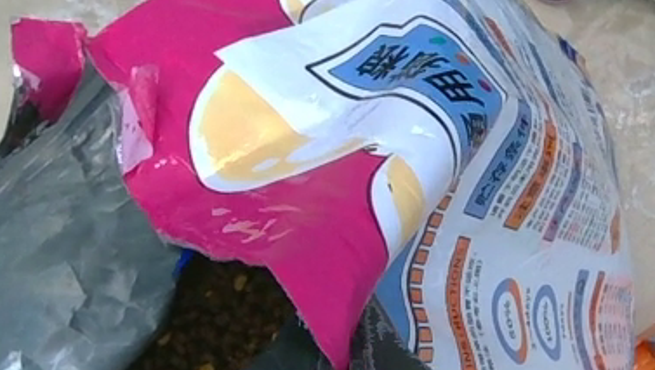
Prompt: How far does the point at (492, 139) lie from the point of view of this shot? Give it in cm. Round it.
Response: 17cm.

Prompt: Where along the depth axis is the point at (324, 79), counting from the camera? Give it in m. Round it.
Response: 0.15m.

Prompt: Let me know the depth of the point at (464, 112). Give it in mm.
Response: 152mm.

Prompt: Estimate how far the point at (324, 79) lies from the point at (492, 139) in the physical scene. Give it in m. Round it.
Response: 0.05m.

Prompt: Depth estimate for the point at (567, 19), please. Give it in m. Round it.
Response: 0.46m.

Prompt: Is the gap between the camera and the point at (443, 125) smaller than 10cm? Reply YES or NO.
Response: NO.

